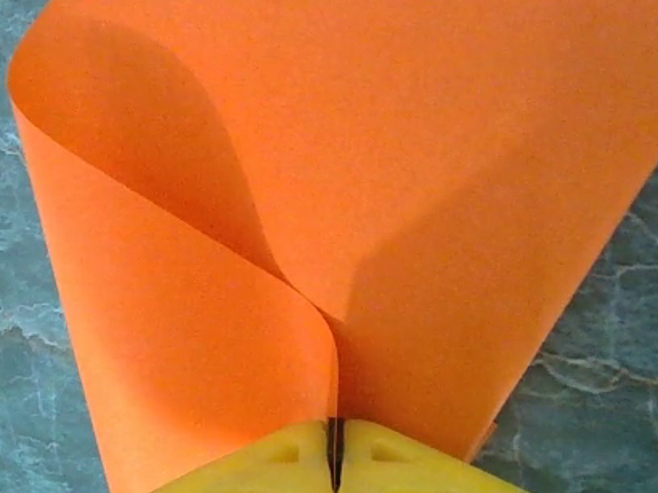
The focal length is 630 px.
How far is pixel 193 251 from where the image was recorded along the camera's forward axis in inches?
4.00

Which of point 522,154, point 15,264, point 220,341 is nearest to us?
point 522,154

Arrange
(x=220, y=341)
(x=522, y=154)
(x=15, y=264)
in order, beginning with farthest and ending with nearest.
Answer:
1. (x=15, y=264)
2. (x=220, y=341)
3. (x=522, y=154)

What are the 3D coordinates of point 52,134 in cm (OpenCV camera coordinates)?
(-5.0, -2.0, 11.3)

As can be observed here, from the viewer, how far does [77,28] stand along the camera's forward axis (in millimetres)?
107

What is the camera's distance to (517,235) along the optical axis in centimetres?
7.8

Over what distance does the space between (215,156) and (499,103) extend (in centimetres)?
4.4

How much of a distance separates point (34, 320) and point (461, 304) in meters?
0.09

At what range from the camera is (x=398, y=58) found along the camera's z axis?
8.2cm

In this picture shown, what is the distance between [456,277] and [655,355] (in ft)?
0.08

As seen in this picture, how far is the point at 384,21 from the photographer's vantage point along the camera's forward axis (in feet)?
0.27

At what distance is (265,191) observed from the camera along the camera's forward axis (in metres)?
0.09

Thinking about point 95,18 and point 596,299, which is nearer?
point 596,299

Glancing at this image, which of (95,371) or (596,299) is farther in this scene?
(95,371)

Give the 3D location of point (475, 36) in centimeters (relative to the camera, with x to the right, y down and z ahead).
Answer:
(1.8, -2.6, 7.6)

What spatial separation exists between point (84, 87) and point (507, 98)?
0.07 meters

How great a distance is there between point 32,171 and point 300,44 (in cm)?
6.1

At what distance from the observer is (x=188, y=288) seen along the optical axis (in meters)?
0.10

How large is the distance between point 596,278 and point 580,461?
0.02 metres

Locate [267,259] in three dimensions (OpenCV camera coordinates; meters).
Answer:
(-0.009, 0.002, 0.096)

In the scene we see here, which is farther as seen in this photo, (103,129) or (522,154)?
(103,129)

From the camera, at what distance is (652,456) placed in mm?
76

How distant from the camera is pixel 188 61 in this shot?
0.10 m
